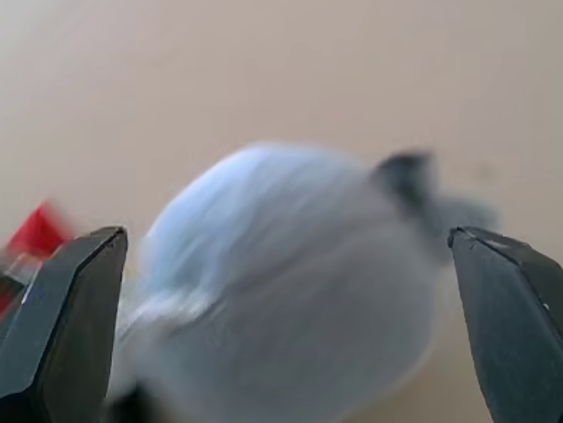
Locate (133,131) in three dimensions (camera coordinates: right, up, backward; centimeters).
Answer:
(-6.5, 3.6, -24.7)

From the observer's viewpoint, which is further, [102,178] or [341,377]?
[102,178]

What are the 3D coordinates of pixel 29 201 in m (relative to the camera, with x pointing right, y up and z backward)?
(-0.107, 0.004, -0.233)

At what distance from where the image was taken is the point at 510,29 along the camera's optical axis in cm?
25.0

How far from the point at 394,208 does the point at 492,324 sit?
35 mm

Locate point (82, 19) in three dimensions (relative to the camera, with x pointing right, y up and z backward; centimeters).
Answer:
(-10.6, 10.2, -29.4)

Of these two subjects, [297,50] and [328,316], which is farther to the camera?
[297,50]

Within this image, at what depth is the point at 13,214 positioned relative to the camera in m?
0.23

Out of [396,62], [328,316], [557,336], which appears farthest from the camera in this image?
[396,62]

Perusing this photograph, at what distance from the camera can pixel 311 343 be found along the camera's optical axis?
0.409 feet

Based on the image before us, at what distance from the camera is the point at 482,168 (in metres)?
0.21

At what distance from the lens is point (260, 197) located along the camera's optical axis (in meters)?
0.12

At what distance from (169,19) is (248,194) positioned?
0.19 metres

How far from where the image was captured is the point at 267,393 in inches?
5.04

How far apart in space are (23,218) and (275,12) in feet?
0.50

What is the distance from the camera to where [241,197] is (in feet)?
0.41

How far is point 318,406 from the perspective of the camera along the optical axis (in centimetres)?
13.0

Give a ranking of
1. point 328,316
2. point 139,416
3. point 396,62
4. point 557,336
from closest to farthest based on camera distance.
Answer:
point 557,336 < point 328,316 < point 139,416 < point 396,62

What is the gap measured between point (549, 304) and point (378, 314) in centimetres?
4.2

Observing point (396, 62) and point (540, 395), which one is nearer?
point (540, 395)

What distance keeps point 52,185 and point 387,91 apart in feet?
0.48

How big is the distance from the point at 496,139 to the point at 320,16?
0.340 feet

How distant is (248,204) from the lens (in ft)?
0.41
